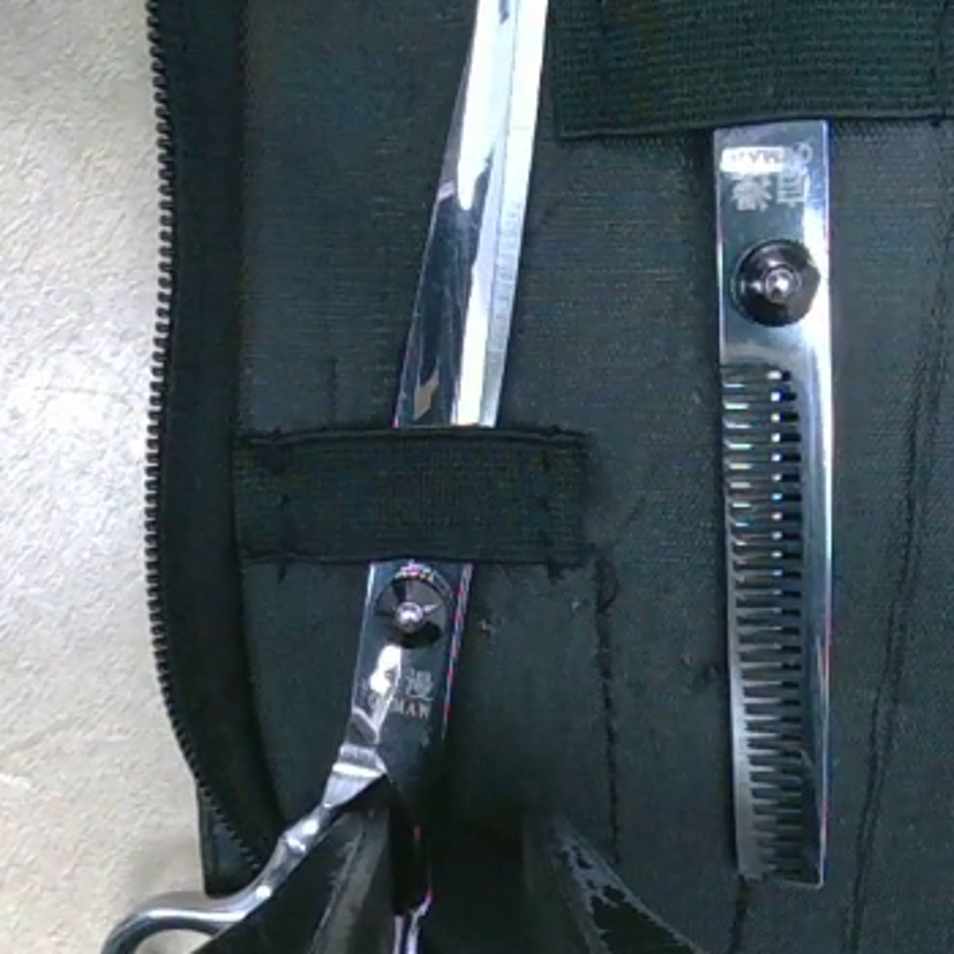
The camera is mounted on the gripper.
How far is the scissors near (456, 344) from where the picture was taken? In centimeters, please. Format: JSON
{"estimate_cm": 13}

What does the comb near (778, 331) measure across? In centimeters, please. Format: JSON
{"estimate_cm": 1}

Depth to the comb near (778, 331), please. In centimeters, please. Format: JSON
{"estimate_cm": 13}

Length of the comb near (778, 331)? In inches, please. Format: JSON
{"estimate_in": 3}

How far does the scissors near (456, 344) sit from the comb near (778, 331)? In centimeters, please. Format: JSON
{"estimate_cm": 3}

